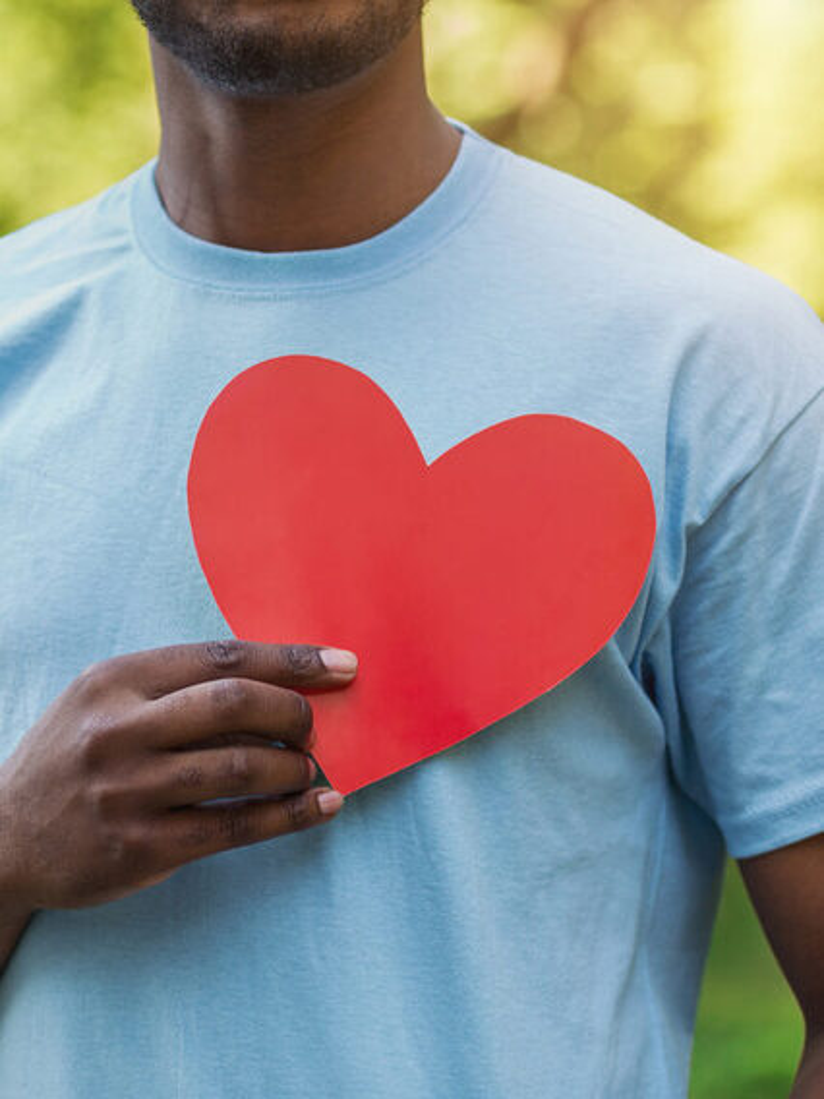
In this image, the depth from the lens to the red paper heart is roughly 880 millimeters.
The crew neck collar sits 927 millimeters from the camera.
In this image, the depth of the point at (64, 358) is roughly 952 millimeters.
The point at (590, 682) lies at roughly 886 millimeters from the camera.
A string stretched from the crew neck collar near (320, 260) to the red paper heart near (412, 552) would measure 149 millimeters.
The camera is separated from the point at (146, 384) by 923 millimeters.
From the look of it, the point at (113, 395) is 926 millimeters from the camera.
